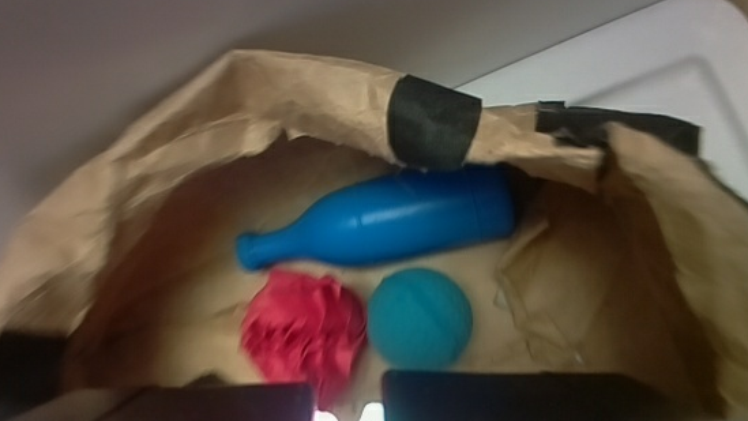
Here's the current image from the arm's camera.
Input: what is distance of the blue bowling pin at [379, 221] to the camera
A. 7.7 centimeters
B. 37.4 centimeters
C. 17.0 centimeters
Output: C. 17.0 centimeters
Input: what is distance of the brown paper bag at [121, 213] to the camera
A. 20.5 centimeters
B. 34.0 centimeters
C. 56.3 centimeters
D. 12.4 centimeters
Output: D. 12.4 centimeters
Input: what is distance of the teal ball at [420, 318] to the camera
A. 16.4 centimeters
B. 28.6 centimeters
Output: A. 16.4 centimeters
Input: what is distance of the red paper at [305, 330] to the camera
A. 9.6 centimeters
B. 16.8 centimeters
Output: B. 16.8 centimeters
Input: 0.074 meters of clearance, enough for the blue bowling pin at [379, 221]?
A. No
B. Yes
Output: B. Yes
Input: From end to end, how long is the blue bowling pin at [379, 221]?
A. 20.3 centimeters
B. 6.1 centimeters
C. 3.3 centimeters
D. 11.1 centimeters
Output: D. 11.1 centimeters
